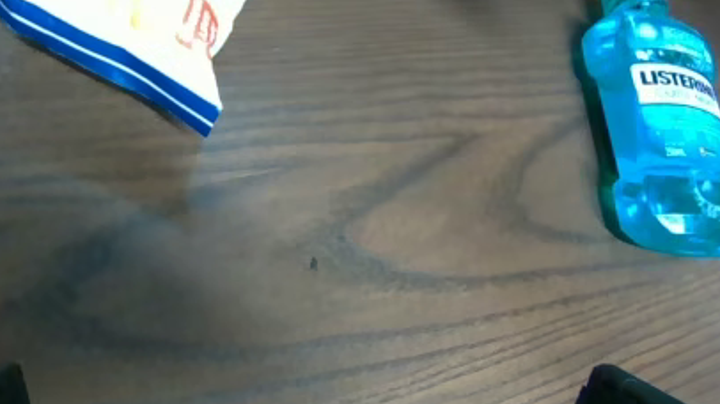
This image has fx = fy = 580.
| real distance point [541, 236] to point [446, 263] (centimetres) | 5.7 |
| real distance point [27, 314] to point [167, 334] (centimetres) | 4.9 |
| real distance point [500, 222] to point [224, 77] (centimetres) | 14.7 |
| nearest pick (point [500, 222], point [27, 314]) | point [27, 314] |
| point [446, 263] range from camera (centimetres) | 26.3 |
